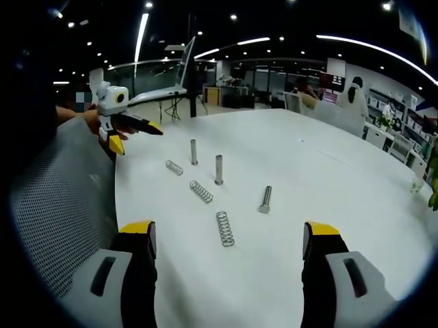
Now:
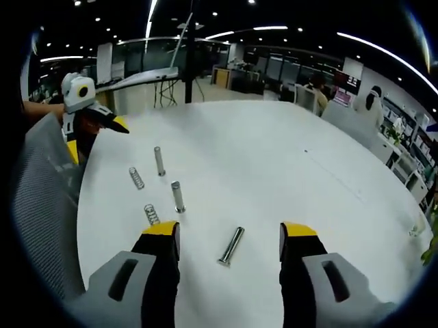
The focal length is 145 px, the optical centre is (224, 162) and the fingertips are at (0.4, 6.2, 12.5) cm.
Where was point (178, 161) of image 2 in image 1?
[205, 155]
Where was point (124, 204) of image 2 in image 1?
[168, 187]
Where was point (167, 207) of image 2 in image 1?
[207, 183]
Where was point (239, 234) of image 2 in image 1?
[268, 190]
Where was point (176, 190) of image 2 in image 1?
[220, 161]
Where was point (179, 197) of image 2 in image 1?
[221, 168]
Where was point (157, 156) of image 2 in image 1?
[193, 147]
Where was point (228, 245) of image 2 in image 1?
[263, 198]
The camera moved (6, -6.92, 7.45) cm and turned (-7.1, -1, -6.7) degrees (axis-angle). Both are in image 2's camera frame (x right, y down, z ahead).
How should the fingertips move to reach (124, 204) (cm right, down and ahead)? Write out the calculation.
Same point in image 1: (168, 187)
Lens distortion: too large to triangulate
Depth ≈ 19.5 cm
Right of the camera ≈ -16.7 cm
Down from the camera ≈ 7.1 cm
From the fingertips = (right, down, depth) − fingertips = (-16.7, 7.1, 19.5) − (0.4, 6.2, 12.5) = (-17.1, 0.9, 7.0) cm
Would closing now pinch that exact spot? no
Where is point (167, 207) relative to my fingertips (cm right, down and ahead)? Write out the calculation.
Same point in image 1: (207, 183)
Lens distortion: too large to triangulate
Depth ≈ 20.9 cm
Right of the camera ≈ -9.0 cm
Down from the camera ≈ 7.1 cm
From the fingertips = (right, down, depth) − fingertips = (-9.0, 7.1, 20.9) − (0.4, 6.2, 12.5) = (-9.4, 0.9, 8.4) cm
Would closing now pinch that exact spot? no
